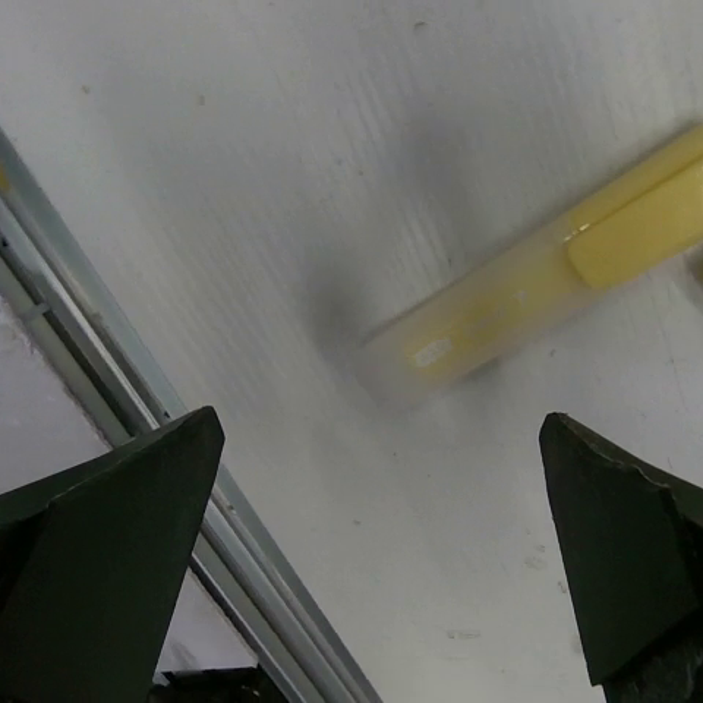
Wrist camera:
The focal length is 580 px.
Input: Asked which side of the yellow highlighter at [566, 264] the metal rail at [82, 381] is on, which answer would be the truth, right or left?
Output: left
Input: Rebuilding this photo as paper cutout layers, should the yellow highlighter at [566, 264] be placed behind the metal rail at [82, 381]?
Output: no
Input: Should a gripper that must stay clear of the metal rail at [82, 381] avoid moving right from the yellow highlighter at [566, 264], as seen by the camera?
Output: no
